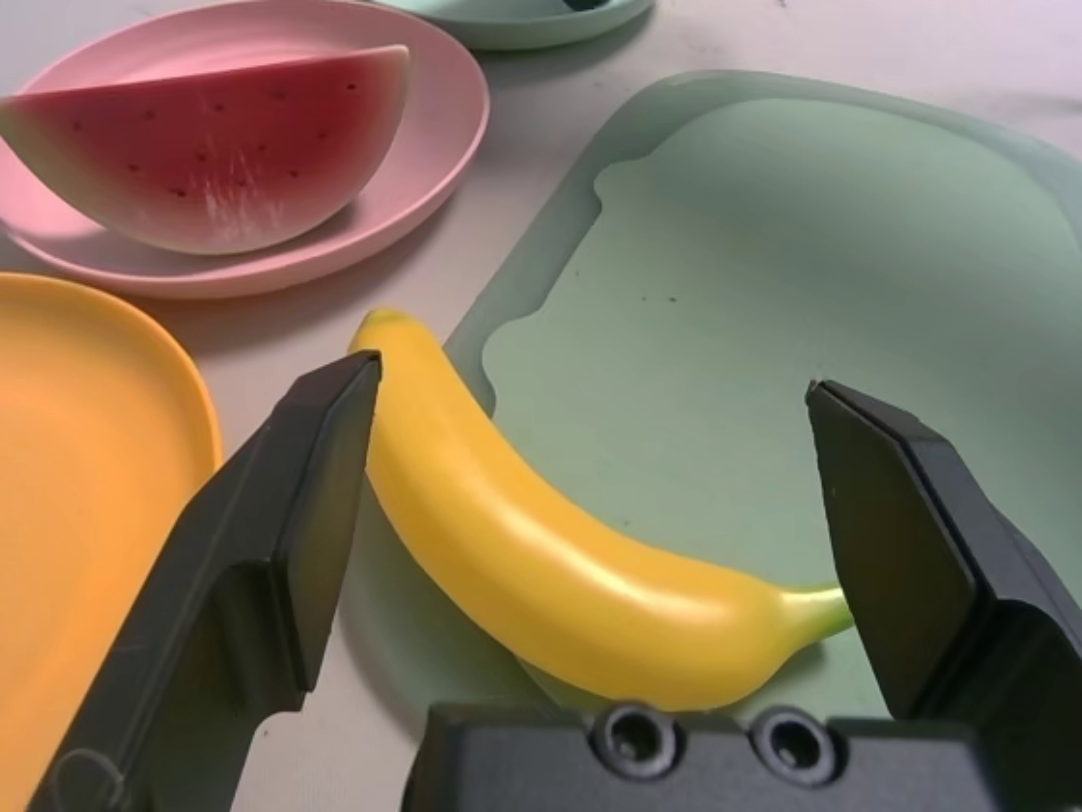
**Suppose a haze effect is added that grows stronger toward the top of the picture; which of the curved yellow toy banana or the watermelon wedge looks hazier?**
the watermelon wedge

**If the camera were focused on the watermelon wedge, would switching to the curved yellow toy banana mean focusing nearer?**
yes

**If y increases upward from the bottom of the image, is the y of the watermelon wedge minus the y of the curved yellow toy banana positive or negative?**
positive

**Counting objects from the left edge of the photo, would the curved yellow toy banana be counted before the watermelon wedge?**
no

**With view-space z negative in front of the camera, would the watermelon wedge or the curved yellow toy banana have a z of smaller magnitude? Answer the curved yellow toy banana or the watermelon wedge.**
the curved yellow toy banana

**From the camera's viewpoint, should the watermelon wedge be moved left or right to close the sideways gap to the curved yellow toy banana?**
right

